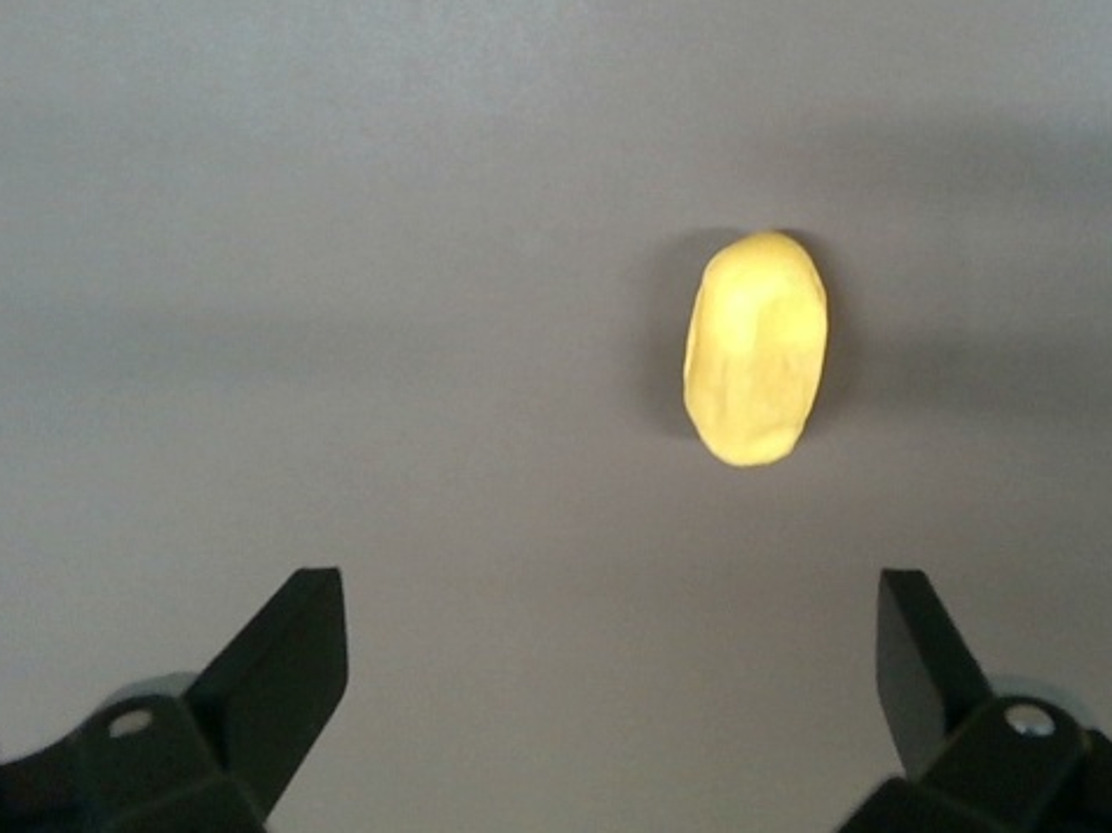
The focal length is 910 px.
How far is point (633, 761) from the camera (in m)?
0.436
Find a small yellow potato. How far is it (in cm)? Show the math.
Pixel: (757, 347)
Edge pixels: (738, 467), (774, 233)
Size in pixels = √((774 - 738)² + (467 - 233)²) = 237 px
Physical size ≈ 9.0 cm
Distance = focal length × physical size / size in pixels = 910 × 9.0 / 237 = 34.6 cm
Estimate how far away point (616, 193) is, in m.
0.378
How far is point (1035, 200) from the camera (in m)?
0.366
